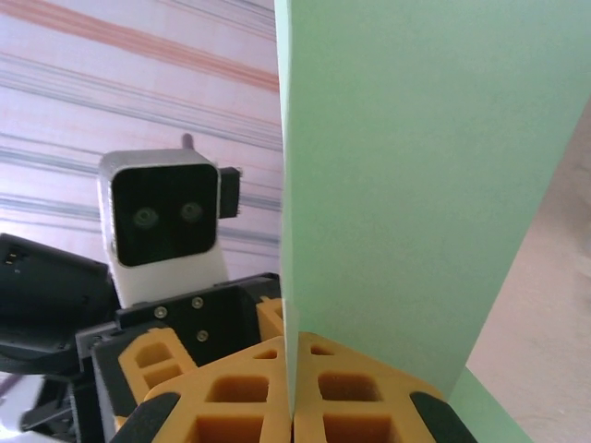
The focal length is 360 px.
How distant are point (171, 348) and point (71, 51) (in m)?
0.611

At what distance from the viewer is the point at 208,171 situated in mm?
146

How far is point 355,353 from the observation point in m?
0.079

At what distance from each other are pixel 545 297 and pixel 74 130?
653 millimetres

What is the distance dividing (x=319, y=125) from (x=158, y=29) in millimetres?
626

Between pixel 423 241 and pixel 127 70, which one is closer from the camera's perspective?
pixel 423 241

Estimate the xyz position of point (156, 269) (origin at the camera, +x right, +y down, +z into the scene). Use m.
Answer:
(-0.057, 0.021, 0.152)

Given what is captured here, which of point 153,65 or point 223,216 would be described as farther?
point 153,65

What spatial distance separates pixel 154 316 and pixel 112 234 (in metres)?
0.036

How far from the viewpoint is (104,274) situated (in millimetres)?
211

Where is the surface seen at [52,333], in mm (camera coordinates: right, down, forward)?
(-125, 59, 187)

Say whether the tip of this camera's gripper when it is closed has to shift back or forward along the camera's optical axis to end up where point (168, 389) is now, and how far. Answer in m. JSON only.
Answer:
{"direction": "back", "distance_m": 0.028}

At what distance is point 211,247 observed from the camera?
16.3 centimetres

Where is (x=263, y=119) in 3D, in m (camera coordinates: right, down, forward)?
(-0.054, -0.182, 0.662)

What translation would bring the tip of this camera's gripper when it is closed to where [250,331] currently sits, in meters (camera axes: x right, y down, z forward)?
(-0.019, 0.015, 0.065)

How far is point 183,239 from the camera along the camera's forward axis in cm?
15.4

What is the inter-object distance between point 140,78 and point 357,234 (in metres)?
0.621

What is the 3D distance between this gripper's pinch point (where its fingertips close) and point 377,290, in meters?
0.027

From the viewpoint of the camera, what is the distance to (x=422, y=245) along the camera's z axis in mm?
84

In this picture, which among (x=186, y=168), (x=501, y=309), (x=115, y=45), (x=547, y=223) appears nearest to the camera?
(x=186, y=168)

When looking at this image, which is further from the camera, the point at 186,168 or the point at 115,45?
the point at 115,45

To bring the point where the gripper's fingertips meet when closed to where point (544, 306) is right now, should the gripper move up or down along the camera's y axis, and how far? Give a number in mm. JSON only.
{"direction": "down", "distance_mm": 21}

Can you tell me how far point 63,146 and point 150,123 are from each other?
0.460ft

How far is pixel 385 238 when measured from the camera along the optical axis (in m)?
0.083

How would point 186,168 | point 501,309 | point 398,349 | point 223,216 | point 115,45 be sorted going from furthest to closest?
point 115,45 > point 501,309 > point 223,216 > point 186,168 > point 398,349

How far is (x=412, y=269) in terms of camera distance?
86mm

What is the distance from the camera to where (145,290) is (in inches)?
6.02
